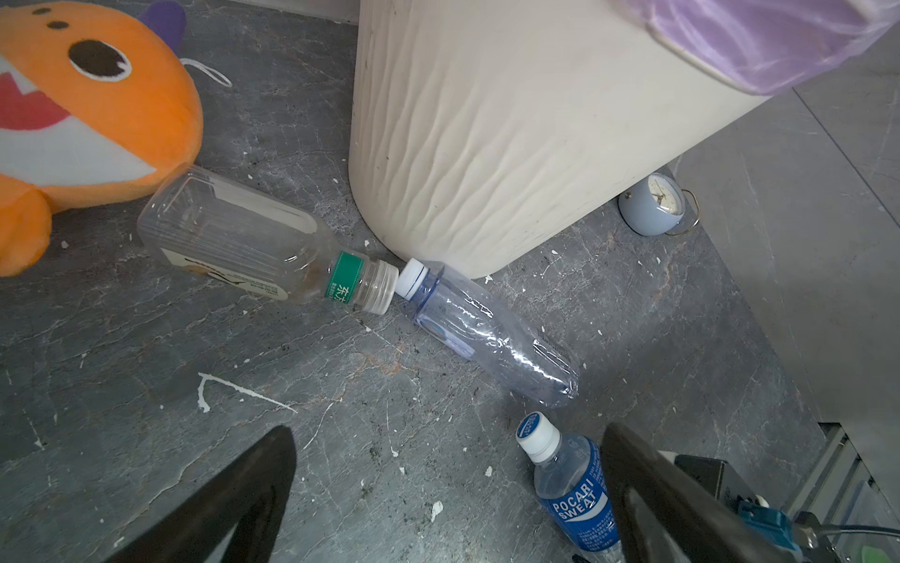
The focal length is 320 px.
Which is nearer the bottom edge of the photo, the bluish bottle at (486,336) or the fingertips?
The fingertips.
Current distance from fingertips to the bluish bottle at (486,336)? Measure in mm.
171 millimetres.
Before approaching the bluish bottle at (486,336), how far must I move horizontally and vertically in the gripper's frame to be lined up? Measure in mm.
Right 32 millimetres / down 78 millimetres.
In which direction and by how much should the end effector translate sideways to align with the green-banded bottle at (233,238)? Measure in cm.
Left 14.0 centimetres.
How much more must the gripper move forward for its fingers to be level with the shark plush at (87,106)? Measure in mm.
128 millimetres.
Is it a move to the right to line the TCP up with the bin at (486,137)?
Yep.
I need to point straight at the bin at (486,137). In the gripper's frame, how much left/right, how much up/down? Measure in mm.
Right 21 millimetres / up 70 millimetres.
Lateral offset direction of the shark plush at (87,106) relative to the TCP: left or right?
Left.
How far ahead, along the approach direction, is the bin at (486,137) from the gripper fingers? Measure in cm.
11.3 centimetres.
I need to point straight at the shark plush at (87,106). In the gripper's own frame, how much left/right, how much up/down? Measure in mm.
Left 193 millimetres / up 83 millimetres.
